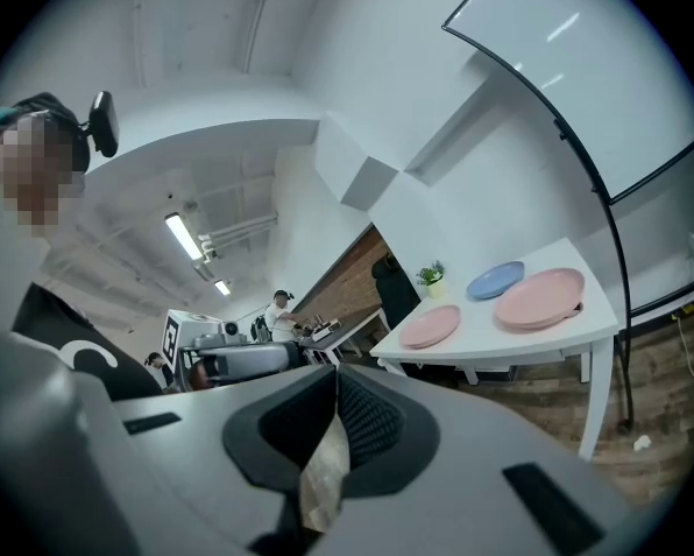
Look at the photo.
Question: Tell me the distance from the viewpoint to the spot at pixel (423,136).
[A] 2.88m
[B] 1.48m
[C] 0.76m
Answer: C

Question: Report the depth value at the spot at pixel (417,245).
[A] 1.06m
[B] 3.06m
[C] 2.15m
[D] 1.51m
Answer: A

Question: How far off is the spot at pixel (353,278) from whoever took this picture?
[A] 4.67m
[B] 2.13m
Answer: B

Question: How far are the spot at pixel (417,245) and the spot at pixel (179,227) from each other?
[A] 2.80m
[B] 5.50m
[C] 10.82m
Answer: A

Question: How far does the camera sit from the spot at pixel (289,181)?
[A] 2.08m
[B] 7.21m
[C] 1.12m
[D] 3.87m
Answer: A

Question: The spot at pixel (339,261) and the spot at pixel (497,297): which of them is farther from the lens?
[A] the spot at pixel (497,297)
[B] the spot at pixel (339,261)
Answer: B

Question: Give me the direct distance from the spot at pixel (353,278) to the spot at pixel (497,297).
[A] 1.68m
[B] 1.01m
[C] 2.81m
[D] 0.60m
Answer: A

